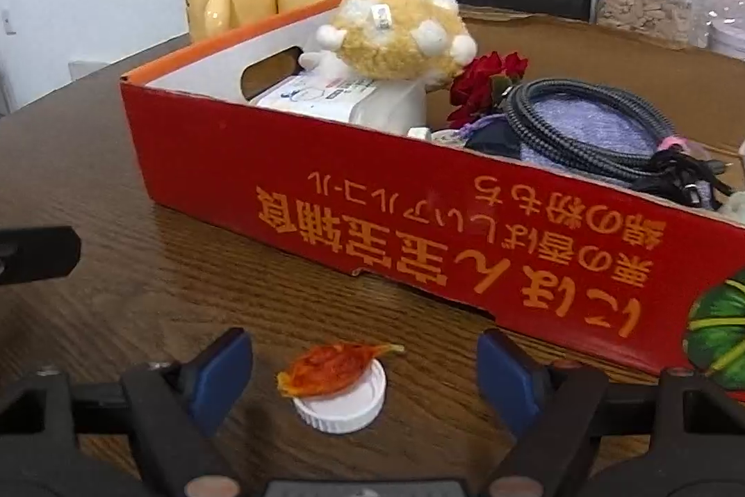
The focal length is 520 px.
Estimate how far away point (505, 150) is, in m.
0.227
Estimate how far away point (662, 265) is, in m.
0.135
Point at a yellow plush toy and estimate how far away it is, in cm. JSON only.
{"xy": [390, 29], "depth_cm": 23.7}
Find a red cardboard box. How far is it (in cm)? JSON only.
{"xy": [626, 277], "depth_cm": 14.4}
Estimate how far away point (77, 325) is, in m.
0.192
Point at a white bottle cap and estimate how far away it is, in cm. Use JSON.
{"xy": [344, 412], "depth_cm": 15.0}
